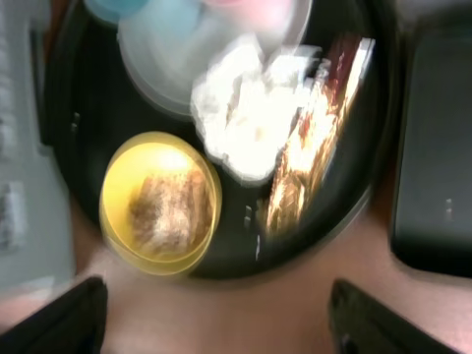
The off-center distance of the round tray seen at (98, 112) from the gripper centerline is 0.139m to the left.
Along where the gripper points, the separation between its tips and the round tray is 0.297m.
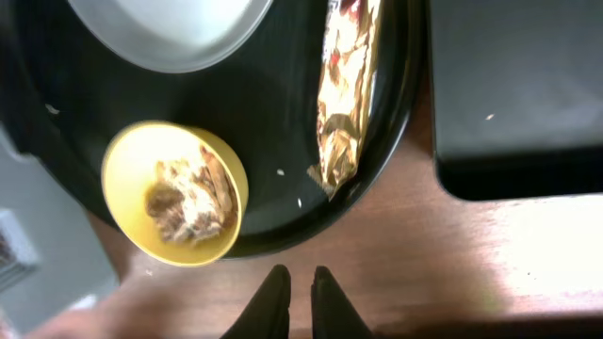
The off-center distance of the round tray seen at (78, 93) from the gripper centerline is 0.206m to the left.
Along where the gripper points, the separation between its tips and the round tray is 0.211m.
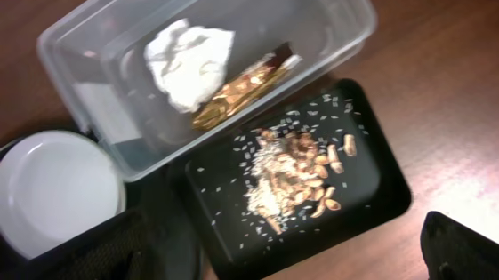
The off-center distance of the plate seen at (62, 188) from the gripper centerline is 0.315m to the left.
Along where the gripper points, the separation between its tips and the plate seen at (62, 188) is 0.256m.
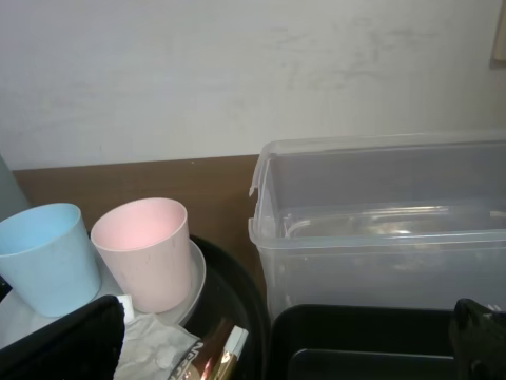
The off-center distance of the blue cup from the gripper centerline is 0.197m to the left.
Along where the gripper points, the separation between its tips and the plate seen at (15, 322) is 0.153m.
